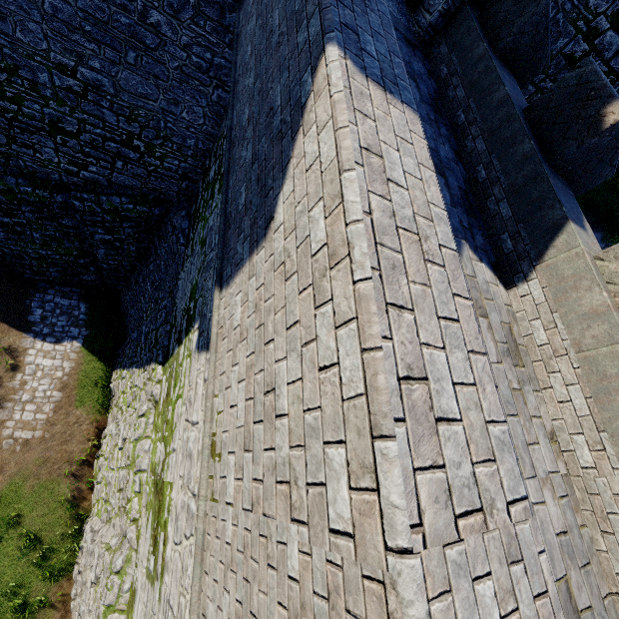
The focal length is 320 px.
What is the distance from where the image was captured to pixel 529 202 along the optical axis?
16.0 feet

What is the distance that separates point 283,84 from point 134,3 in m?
6.36

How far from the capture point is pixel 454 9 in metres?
6.96

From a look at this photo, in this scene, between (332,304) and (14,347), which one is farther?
(14,347)

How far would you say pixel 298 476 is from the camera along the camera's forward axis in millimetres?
1808

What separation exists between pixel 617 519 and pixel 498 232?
13.1 feet

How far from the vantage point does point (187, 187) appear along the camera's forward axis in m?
11.4

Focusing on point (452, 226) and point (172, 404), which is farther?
point (172, 404)

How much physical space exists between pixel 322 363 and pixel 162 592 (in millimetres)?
6724

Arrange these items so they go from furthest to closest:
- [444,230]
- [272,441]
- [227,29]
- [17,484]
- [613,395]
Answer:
[17,484]
[227,29]
[613,395]
[444,230]
[272,441]

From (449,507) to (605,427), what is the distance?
3.74 metres

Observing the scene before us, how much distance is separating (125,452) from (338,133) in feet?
40.8

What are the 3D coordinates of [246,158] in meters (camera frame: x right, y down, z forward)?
(-0.81, -1.92, 4.08)

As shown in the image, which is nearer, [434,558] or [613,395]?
[434,558]

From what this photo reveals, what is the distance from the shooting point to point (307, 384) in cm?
190

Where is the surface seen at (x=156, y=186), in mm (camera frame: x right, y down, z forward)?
(-5367, -4318, 11248)

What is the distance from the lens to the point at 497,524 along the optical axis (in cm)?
145

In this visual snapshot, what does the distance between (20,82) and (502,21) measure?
1111 cm

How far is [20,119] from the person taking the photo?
29.2 feet

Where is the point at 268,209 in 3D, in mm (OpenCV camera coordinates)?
(-392, -950, 3032)

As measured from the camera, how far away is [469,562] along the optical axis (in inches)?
50.5

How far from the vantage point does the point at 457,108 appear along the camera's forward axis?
642 centimetres

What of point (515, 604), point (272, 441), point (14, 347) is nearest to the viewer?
point (515, 604)
